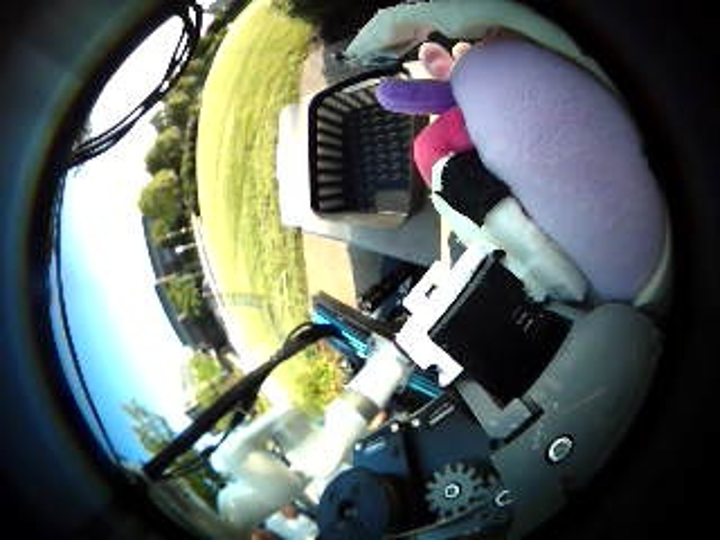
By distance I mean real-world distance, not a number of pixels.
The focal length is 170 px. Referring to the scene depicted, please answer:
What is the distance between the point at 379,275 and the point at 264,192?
1848 mm

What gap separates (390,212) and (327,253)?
3.770ft

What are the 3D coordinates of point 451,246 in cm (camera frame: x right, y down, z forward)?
(24.4, -5.1, 41.2)

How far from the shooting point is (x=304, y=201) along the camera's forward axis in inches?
27.04

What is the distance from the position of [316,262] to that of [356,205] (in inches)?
49.81

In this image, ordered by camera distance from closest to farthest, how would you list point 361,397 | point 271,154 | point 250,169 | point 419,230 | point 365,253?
1. point 361,397
2. point 419,230
3. point 365,253
4. point 271,154
5. point 250,169

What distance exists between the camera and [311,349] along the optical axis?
2.569m

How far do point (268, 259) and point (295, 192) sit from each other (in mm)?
2090

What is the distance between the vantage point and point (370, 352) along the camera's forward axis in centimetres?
43.6

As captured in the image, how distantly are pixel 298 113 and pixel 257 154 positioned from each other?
1869 millimetres

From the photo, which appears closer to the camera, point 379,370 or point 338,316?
point 379,370

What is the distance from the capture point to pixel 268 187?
6.058 feet

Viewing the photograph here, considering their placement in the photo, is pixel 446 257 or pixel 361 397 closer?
pixel 361 397

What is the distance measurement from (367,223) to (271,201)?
6.587ft

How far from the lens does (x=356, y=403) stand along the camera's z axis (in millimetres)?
293

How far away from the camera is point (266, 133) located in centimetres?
157.5

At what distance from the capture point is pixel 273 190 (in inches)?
70.56

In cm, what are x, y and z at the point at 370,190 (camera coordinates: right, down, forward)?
(3.7, -22.7, 48.5)

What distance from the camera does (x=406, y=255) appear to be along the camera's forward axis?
506 millimetres

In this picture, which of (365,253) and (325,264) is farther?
(325,264)

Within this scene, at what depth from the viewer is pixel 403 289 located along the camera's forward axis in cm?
76.7

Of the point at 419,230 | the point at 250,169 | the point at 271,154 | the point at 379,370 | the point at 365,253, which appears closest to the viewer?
the point at 379,370

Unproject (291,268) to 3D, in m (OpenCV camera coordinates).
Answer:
(-0.840, 0.040, 2.076)
